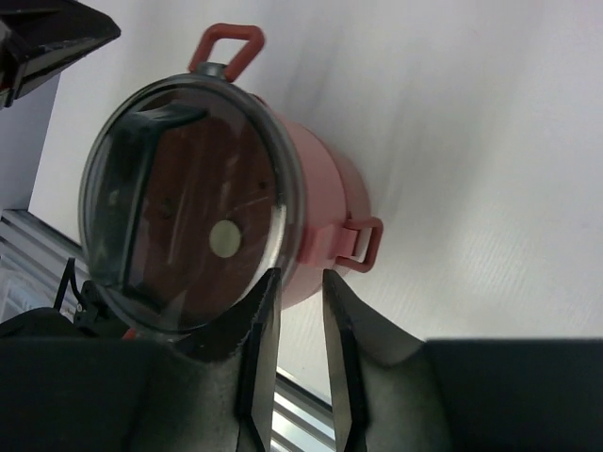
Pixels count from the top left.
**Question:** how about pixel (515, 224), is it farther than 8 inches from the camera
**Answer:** Yes.

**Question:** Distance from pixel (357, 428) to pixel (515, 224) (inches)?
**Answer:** 10.6

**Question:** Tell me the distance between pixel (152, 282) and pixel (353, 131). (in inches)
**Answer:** 8.9

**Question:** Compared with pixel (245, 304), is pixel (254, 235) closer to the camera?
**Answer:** No.

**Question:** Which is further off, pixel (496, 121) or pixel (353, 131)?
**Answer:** pixel (353, 131)

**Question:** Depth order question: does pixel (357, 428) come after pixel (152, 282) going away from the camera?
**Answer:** No.

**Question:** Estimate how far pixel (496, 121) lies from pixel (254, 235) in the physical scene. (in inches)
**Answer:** 8.9

